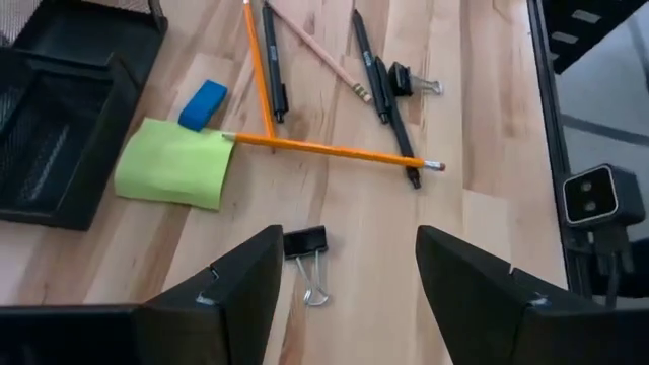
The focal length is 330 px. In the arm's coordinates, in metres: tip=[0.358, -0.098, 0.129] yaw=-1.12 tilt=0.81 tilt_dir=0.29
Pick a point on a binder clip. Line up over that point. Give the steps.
Binder clip: at (303, 243)
Spot straight below the gripper: (307, 296)
Gap right in the picture ≈ -0.004 m
Gap up in the picture ≈ 0.037 m
Picture right, in the arm's axes = (cos(yaw), sin(yaw)) = (cos(-1.12), sin(-1.12)) = (0.436, -0.900)
Picture up, in the arm's axes = (-sin(yaw), cos(yaw)) = (0.900, 0.436)
Move = gap right · picture right + gap up · picture up = -0.004 · (0.436, -0.900) + 0.037 · (0.900, 0.436) = (0.032, 0.020) m
Goal = tip + move = (0.358, -0.098) + (0.032, 0.020) = (0.390, -0.078) m
Distance to move = √(0.032² + 0.020²) = 0.038 m
Lined up before the move (within 0.02 m)? 0.038 ≥ 0.02, so no
